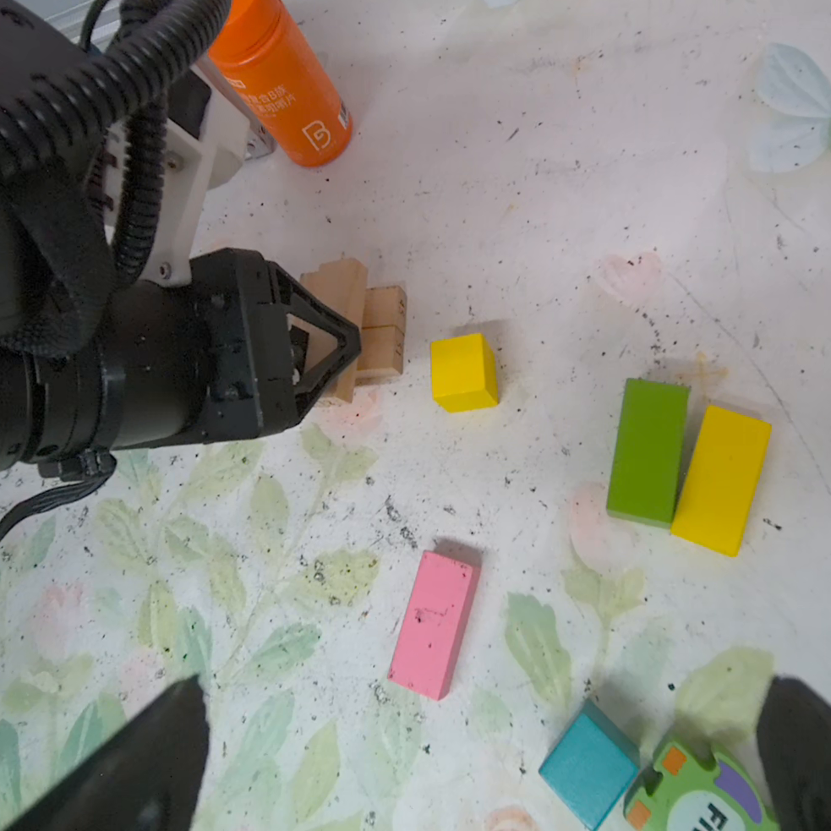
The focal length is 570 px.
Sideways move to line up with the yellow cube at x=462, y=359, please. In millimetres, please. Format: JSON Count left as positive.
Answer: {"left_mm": 8}
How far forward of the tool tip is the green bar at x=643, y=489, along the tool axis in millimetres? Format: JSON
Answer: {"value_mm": 148}
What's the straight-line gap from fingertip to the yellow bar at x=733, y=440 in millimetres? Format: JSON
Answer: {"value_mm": 211}
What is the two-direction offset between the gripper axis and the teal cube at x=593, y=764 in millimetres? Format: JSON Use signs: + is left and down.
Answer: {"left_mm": -47, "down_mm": 147}
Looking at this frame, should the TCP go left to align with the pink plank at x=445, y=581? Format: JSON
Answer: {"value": true}
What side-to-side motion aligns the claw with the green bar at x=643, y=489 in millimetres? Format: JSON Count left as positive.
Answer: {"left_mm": -75}
